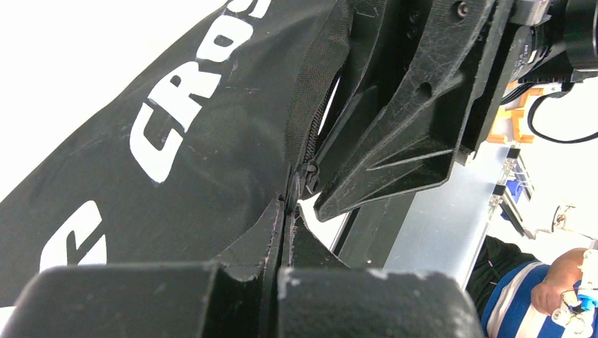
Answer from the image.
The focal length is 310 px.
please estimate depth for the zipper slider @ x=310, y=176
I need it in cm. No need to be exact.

The camera is 16 cm from the zipper slider @ x=310, y=176.

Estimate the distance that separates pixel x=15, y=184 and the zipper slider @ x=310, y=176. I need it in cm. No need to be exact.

Close to 23 cm.

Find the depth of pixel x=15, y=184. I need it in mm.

I'd say 229 mm.

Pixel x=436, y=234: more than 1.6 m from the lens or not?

No.

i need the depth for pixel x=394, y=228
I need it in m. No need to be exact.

About 0.57 m from the camera.

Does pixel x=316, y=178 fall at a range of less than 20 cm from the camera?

Yes.

